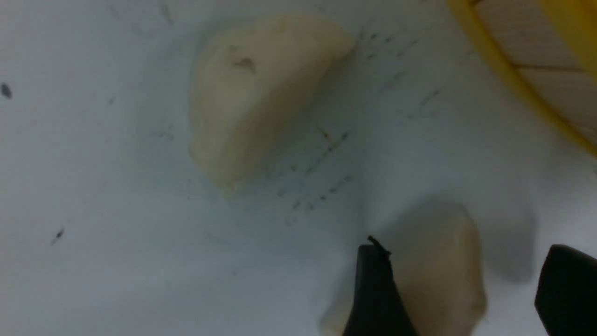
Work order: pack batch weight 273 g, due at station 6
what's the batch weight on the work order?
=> The batch weight is 273 g.
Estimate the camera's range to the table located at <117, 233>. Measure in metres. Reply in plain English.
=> It's 0.139 metres away.
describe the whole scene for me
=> Two pale, rounded pieces lie on a whitish surface that has some small dark specks and marks on it. Two dark gripper tips reach in from the bottom edge, near one of the pieces. A tan object with a yellow edge is partly in view at the upper right, and the image is quite blurry.
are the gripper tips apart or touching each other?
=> They're apart.
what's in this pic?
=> A blurry close-up of two cream-coloured lumps on a pale surface, with dark gripper tips at the bottom and a yellow-edged object in the top right corner.
